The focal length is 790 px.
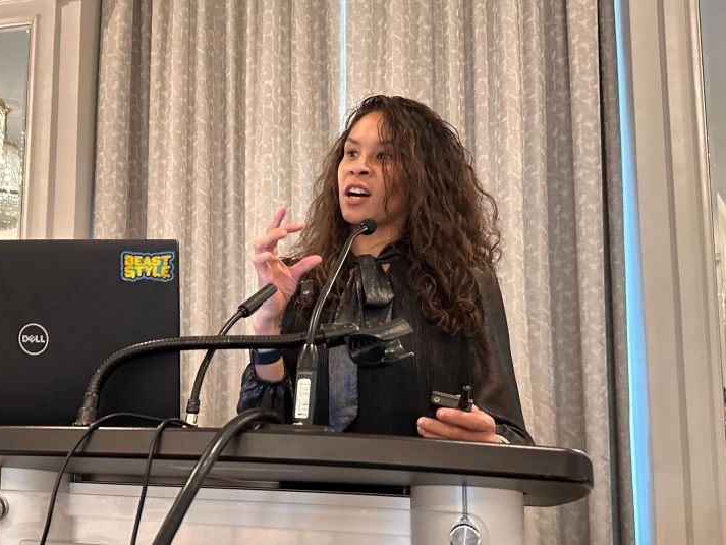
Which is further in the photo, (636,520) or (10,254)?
(636,520)

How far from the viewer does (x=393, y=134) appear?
1.59 m

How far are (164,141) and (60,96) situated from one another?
36 centimetres

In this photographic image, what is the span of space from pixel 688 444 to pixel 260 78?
1.55 m

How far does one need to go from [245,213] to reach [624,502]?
1318mm

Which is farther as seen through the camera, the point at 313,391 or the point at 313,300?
the point at 313,300

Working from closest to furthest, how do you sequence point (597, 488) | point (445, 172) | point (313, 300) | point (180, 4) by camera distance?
point (313, 300) < point (445, 172) < point (597, 488) < point (180, 4)

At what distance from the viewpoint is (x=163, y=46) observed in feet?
8.29

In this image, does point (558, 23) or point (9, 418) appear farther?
point (558, 23)

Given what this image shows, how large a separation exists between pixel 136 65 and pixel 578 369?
169cm

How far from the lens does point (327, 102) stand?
2.39m

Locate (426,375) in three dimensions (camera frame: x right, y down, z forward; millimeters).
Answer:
(114, 187, 1445)

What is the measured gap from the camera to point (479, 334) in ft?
4.86

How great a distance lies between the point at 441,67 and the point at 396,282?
3.37ft

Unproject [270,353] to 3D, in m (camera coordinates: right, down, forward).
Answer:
(-0.15, 0.13, 1.25)

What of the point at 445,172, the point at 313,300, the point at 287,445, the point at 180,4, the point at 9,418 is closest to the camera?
the point at 287,445

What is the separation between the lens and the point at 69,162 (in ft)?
8.03

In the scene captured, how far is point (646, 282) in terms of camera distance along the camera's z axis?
79.7 inches

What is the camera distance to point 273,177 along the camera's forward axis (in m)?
2.33

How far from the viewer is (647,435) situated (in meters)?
2.00

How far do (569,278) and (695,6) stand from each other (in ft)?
2.50

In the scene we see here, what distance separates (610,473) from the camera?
2.07 metres

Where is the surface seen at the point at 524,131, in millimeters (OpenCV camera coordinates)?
(448, -390, 2221)
